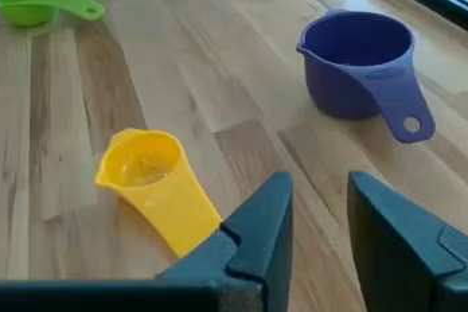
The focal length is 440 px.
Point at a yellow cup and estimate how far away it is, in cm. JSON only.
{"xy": [144, 168], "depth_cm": 30.0}
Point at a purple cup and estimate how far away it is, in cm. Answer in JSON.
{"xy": [357, 46], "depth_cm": 36.6}
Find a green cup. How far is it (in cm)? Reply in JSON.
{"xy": [27, 0], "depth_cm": 50.3}
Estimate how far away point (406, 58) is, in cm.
30.1
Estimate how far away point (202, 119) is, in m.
0.351
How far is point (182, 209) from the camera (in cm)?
25.8
